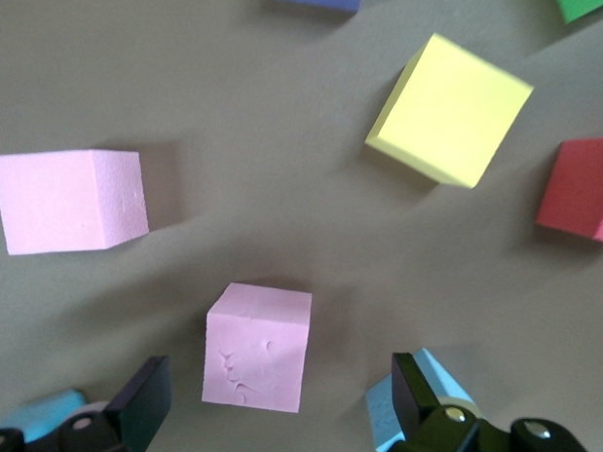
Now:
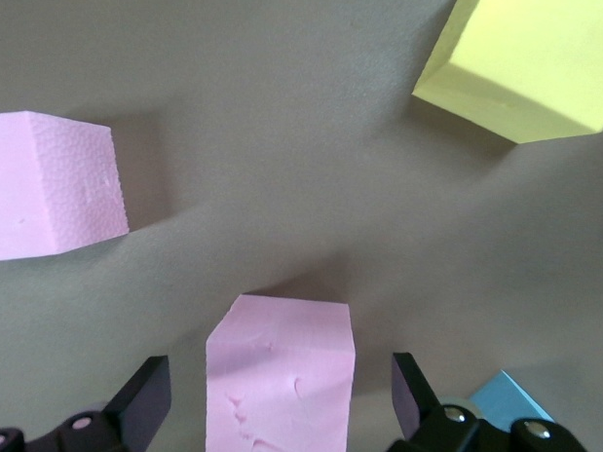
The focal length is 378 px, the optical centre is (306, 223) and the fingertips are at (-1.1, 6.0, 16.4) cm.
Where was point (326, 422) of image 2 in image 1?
[287, 372]
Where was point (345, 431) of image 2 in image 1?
[300, 378]
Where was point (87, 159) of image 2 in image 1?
[123, 178]
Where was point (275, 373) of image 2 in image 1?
[254, 338]
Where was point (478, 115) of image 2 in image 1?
[409, 163]
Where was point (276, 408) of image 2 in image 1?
[253, 362]
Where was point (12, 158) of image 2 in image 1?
[78, 181]
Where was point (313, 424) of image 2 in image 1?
[278, 373]
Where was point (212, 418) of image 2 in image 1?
[209, 367]
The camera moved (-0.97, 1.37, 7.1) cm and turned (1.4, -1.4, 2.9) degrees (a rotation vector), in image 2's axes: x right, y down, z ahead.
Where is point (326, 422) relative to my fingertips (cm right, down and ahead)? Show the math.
Same point in image 1: (287, 372)
Lens distortion: small
With the camera's turn undone = (287, 372) rotated by (-1.4, 1.4, -2.9) degrees = (304, 383)
Shift in y = 383 - 422 = -39 px
Pixels from centre = 383 - 223 = 160 px
Depth = (focal length * move down - pixels from centre * move ahead) / shift = (378 * 1.37 - 160 * 7.1) / (-39) = (517.86 - 1136) / (-39) = -618.14 / (-39) = 15.8 cm
Right of the camera = (x - centre x) * depth / focal length = (326 - 306) * 15.8 / 378 = 0.8 cm
Down from the camera = (y - centre y) * depth / focal length = (422 - 223) * 15.8 / 378 = 8.3 cm
Offset = (right, down, depth) - fingertips = (0.8, 8.3, 15.8) - (-1.1, 6.0, 16.4) = (1.9, 2.3, -0.6) cm
Between the fingers? no
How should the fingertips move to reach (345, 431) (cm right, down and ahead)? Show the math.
Same point in image 1: (300, 378)
Lens distortion: small
With the camera's turn undone = (300, 378) rotated by (-1.4, 1.4, -2.9) degrees = (317, 389)
Shift in y = 389 - 431 = -42 px
Pixels from centre = 389 - 223 = 166 px
Depth = (focal length * move down - pixels from centre * move ahead) / shift = (378 * 1.37 - 166 * 7.1) / (-42) = (517.86 - 1178.6) / (-42) = -660.74 / (-42) = 15.7 cm
Right of the camera = (x - centre x) * depth / focal length = (345 - 306) * 15.7 / 378 = 1.6 cm
Down from the camera = (y - centre y) * depth / focal length = (431 - 223) * 15.7 / 378 = 8.6 cm
Offset = (right, down, depth) - fingertips = (1.6, 8.6, 15.7) - (-1.1, 6.0, 16.4) = (2.7, 2.6, -0.7) cm
Between the fingers? no
